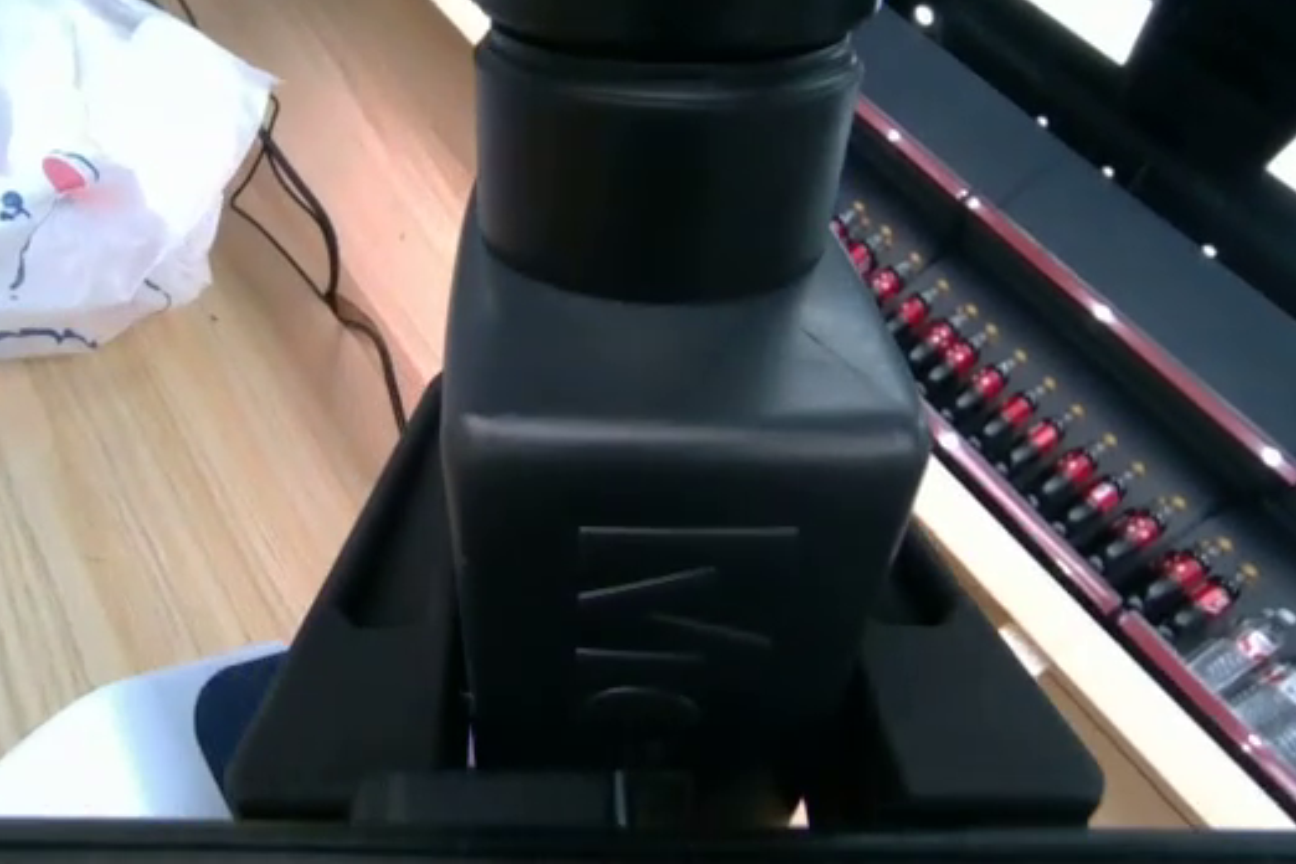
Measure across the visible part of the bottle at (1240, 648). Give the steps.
Physical size ≈ 20.7 cm
Endpoints: (1201, 679), (1289, 611)
Size in pixels = sqrt((1289 - 1201)^2 + (679 - 611)^2) = 111 px
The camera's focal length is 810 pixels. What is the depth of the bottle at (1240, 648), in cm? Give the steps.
Depth = focal length * physical size / size in pixels = 810 * 20.7 / 111 = 151.1 cm
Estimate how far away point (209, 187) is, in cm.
27.4
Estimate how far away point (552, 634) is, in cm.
7.1
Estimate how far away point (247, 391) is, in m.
0.327
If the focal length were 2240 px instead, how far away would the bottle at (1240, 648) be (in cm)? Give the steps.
Depth = focal length * physical size / size in pixels = 2240 * 20.7 / 111 = 417.7 cm
